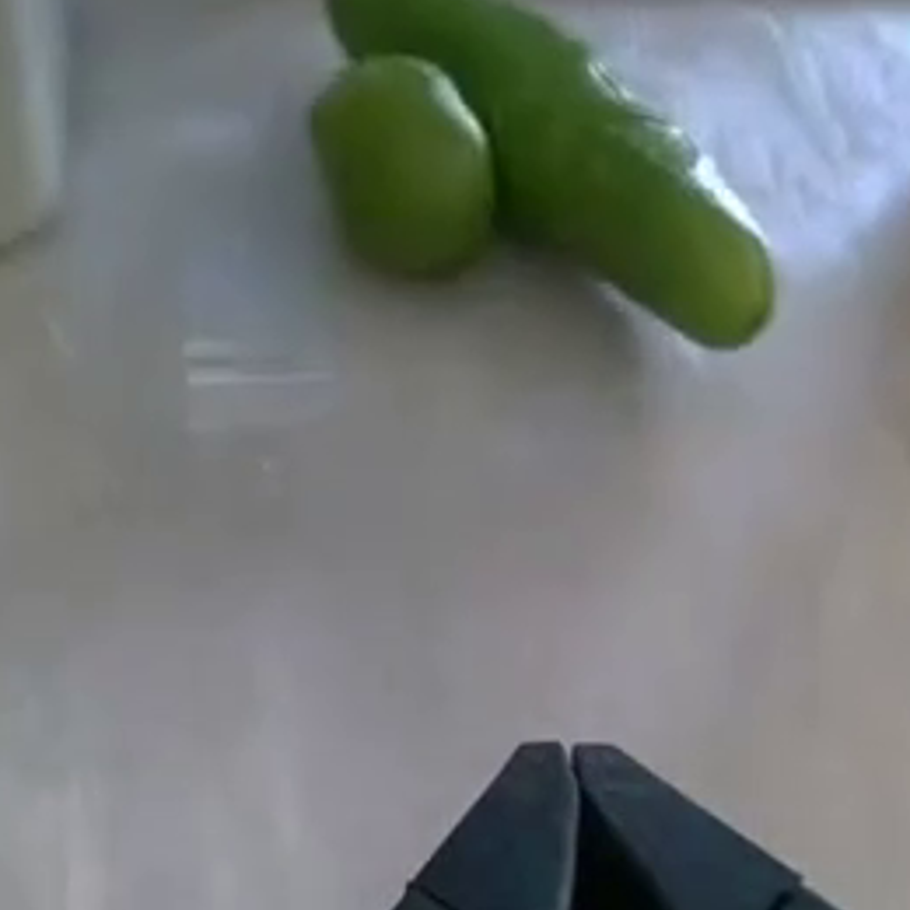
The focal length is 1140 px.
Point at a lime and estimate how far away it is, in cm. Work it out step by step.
Pixel: (400, 138)
Endpoints: (373, 61), (444, 273)
Size in pixels = √((444 − 373)² + (273 − 61)²) = 224 px
Actual size ≈ 5.4 cm
Depth = focal length × actual size ÷ size in pixels = 1140 × 5.4 ÷ 224 = 27.5 cm
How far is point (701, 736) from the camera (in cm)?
23.9
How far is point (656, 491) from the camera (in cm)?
27.5
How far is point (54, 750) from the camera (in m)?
0.222
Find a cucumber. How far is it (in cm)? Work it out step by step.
Pixel: (610, 187)
Endpoints: (499, 205), (613, 77)
Size in pixels = √((613 − 499)² + (205 − 77)²) = 171 px
Actual size ≈ 4.3 cm
Depth = focal length × actual size ÷ size in pixels = 1140 × 4.3 ÷ 171 = 28.7 cm
